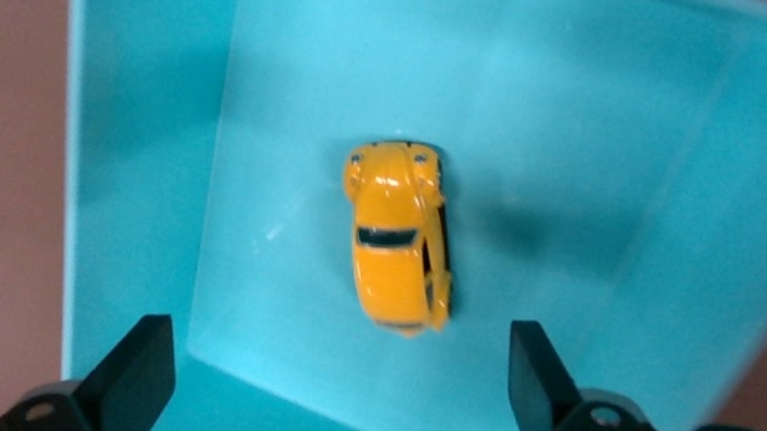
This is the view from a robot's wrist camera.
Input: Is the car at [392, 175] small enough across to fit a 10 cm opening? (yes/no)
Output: Yes.
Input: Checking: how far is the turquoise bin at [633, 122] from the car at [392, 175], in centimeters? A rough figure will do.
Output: Approximately 11 cm.
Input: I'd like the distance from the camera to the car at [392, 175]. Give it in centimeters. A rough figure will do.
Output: Approximately 27 cm.
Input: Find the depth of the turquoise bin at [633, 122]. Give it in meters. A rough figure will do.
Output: Approximately 0.25 m.
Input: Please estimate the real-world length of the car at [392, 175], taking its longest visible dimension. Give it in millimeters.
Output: Approximately 99 mm.
